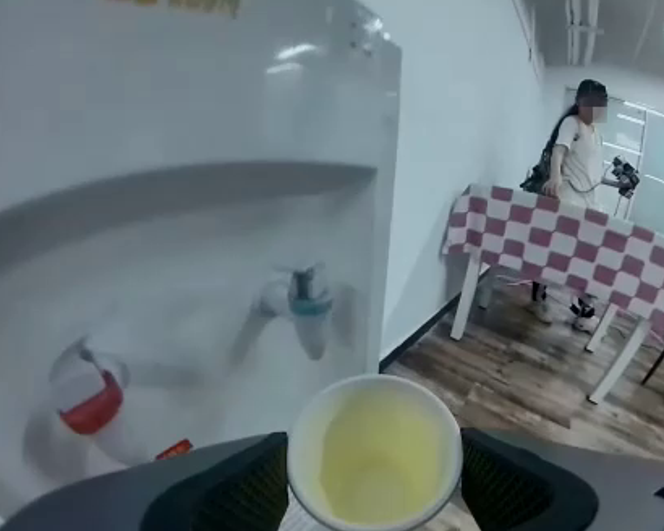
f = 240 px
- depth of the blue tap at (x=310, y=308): 4.9 inches
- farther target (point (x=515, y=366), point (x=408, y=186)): point (x=515, y=366)
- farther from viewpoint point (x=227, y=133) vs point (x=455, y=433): point (x=227, y=133)
